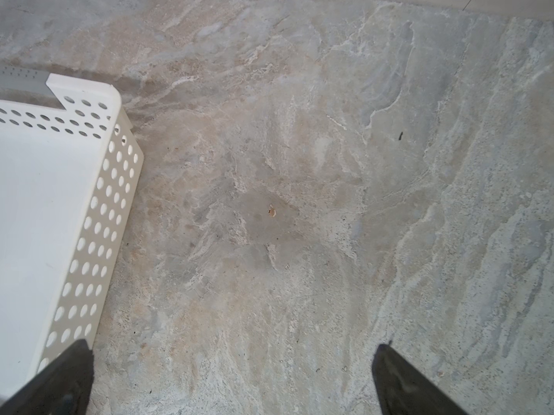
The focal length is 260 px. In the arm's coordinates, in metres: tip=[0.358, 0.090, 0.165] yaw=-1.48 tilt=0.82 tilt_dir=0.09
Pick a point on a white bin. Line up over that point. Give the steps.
White bin: pixel (10, 181)
Going straight down, the gripper lands at: (245, 322)
Offset right in the image ≈ -0.252 m
Offset up in the image ≈ 0.125 m
Image right, in the arm's axes = (cos(yaw), sin(yaw)) = (cos(-1.48), sin(-1.48)) = (0.091, -0.996)
Image up, in the arm's axes = (-sin(yaw), cos(yaw)) = (0.996, 0.091)
Move = offset right × image right + offset up × image up = -0.252 × (0.091, -0.996) + 0.125 × (0.996, 0.091) = (0.102, 0.262) m
New position = tip + move = (0.358, 0.090) + (0.102, 0.262) = (0.460, 0.352) m
Length of the move = √(0.102² + 0.262²) = 0.281 m
Already lined up (within 0.02 m)? 0.281 ≥ 0.02, so no
